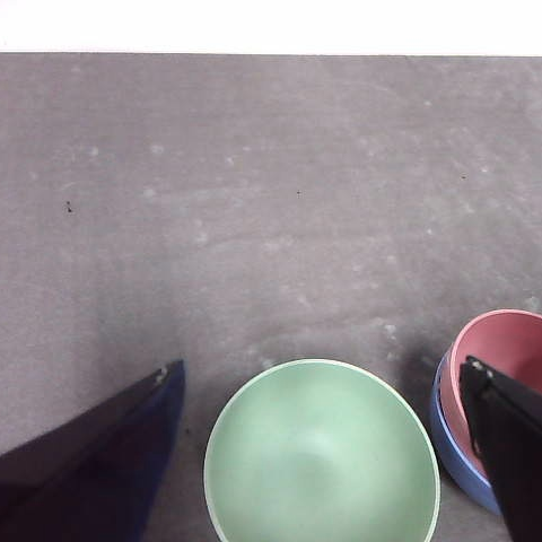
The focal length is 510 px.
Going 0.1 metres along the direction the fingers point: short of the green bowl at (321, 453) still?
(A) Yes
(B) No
A

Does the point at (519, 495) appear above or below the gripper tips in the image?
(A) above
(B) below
B

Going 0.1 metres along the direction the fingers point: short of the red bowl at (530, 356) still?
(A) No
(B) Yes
B

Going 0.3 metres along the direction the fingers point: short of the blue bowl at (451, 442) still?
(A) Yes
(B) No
B

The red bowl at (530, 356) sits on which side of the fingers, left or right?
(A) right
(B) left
A

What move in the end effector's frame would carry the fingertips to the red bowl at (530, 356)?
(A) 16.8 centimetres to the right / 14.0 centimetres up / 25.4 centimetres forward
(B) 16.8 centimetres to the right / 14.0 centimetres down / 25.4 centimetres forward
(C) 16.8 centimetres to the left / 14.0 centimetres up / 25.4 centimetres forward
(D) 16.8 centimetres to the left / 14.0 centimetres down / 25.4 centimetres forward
B

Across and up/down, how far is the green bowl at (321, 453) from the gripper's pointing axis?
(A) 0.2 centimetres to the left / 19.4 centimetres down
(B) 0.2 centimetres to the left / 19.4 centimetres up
A

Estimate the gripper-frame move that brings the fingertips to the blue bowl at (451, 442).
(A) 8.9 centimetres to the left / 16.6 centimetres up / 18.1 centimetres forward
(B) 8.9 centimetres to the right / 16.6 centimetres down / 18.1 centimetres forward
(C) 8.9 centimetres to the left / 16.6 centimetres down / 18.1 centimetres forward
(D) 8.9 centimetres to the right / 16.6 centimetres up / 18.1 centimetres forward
B

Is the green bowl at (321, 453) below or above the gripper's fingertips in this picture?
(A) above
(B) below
B

